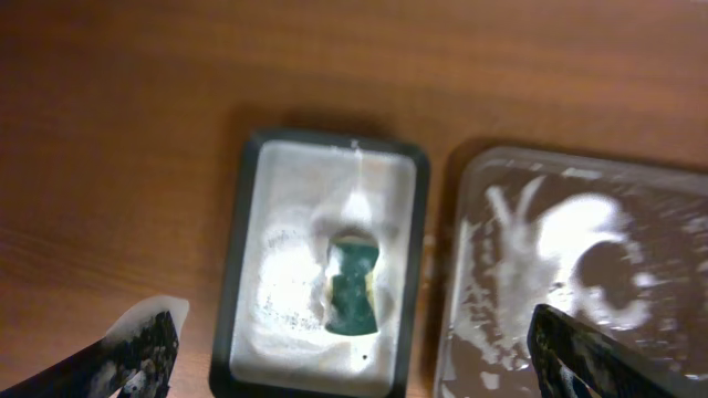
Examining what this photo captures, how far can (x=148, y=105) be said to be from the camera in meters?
0.402

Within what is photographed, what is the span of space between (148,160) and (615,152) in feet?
1.699

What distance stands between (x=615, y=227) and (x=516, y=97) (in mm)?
177

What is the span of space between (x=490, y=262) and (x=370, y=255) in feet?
0.440

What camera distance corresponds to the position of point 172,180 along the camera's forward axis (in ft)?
1.294

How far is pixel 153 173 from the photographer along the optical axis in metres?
0.395

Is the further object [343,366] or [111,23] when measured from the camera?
[111,23]

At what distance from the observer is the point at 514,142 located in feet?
1.298

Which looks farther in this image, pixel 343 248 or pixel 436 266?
pixel 436 266

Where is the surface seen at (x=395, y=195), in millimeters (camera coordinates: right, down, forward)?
(43, -5, 387)

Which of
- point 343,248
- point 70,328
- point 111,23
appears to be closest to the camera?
point 343,248

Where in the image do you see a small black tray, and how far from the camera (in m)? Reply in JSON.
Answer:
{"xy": [238, 278], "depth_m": 0.374}

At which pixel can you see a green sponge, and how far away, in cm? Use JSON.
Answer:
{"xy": [354, 290], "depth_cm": 34.8}

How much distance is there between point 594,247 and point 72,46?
0.626 meters

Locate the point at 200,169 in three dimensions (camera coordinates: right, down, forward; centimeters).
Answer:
(-17.0, -3.3, 39.5)

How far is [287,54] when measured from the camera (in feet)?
1.336

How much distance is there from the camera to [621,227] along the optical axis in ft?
1.259

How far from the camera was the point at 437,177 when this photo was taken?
1.289 ft

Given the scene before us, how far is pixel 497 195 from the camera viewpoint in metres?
0.388
